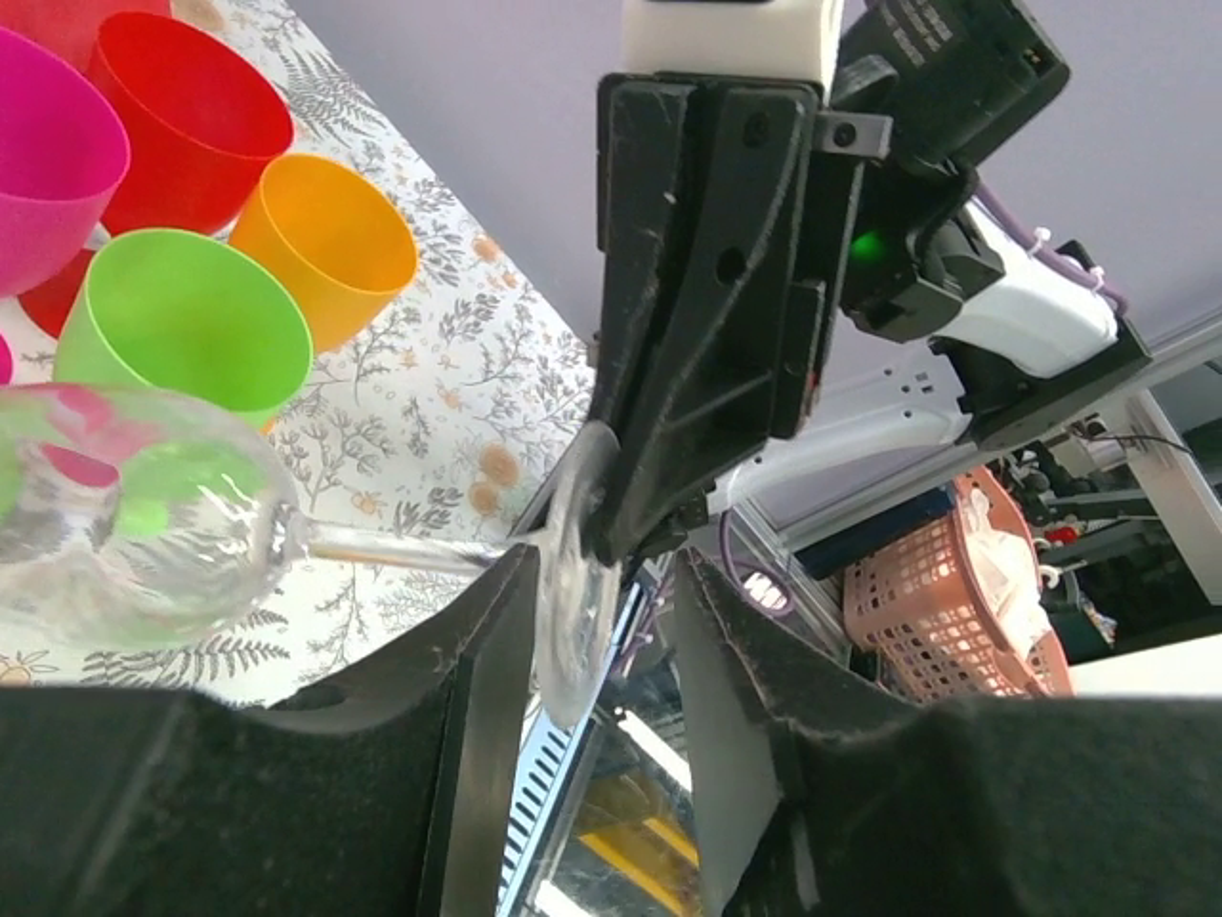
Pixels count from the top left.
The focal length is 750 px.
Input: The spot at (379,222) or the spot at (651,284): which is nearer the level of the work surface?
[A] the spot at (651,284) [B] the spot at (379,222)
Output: [B] the spot at (379,222)
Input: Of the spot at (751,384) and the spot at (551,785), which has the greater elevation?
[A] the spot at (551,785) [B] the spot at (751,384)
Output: [B] the spot at (751,384)
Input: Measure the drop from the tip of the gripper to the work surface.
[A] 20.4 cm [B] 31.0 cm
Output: [B] 31.0 cm
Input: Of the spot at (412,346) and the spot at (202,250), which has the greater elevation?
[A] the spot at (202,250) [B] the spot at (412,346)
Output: [A] the spot at (202,250)
